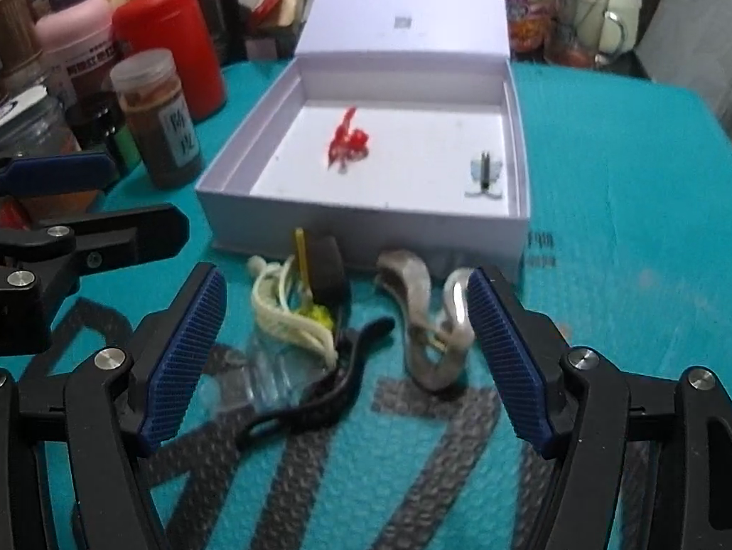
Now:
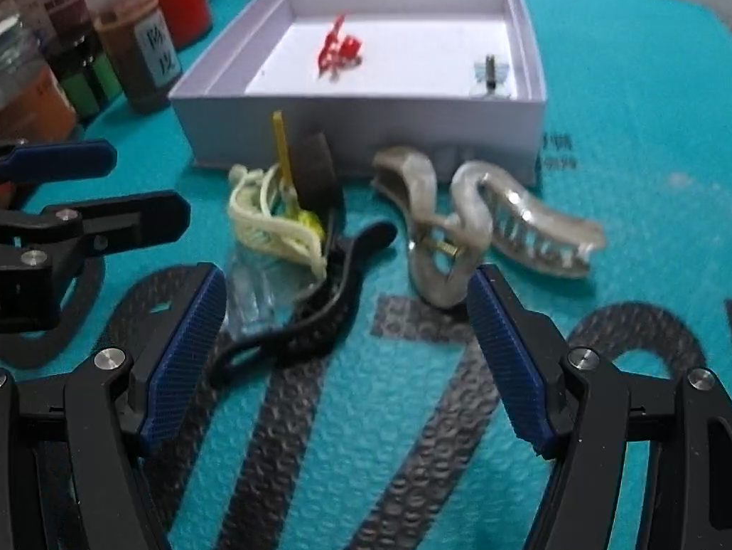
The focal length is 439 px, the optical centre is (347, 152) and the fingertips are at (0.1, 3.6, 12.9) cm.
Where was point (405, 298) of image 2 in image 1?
[400, 380]
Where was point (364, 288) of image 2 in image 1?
[366, 371]
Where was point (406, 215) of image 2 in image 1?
[403, 311]
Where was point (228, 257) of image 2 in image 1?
[250, 341]
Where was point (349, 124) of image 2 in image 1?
[357, 227]
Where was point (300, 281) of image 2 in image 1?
[312, 364]
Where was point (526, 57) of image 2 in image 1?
[517, 159]
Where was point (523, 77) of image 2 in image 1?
[513, 179]
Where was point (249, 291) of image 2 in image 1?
[268, 370]
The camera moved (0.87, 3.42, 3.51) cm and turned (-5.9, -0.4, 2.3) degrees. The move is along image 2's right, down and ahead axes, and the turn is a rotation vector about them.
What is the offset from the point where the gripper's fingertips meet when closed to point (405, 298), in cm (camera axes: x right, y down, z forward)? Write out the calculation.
In image 1: (400, 380)
Lens distortion: too large to triangulate
Depth ≈ 19.6 cm
Right of the camera ≈ 2.7 cm
Down from the camera ≈ 6.8 cm
Offset = (right, down, depth) − fingertips = (2.7, 6.8, 19.6) − (0.1, 3.6, 12.9) = (2.6, 3.2, 6.7) cm
Between the fingers? no
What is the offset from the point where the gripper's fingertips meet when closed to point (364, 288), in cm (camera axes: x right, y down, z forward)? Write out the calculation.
In image 1: (366, 371)
Lens distortion: too large to triangulate
Depth ≈ 20.3 cm
Right of the camera ≈ 0.8 cm
Down from the camera ≈ 6.5 cm
Offset = (right, down, depth) − fingertips = (0.8, 6.5, 20.3) − (0.1, 3.6, 12.9) = (0.7, 2.9, 7.4) cm
Between the fingers? no
